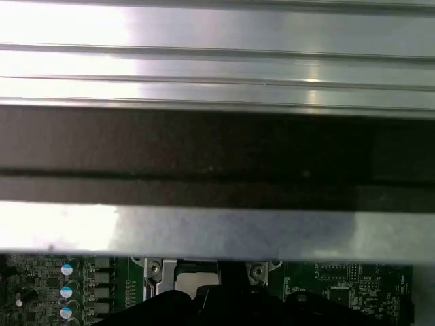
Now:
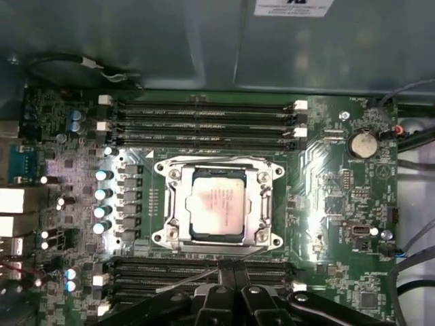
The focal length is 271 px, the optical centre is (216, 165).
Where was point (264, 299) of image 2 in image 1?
on the gripper
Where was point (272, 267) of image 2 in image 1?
out of view
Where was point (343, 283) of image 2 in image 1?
out of view
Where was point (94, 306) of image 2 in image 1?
out of view
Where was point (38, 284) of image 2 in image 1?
out of view
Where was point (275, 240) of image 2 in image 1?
out of view
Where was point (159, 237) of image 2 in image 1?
out of view
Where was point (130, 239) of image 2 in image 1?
out of view
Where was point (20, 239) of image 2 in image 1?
out of view
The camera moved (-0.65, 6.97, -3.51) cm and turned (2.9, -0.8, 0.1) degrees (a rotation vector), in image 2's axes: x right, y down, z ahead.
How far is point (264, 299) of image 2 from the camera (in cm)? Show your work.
Same point in image 1: it moves with the camera, so can't triangulate
Estimated depth: about 10.4 cm
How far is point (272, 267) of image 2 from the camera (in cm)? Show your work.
Same point in image 1: out of view, so can't triangulate
Estimated depth: about 20.8 cm
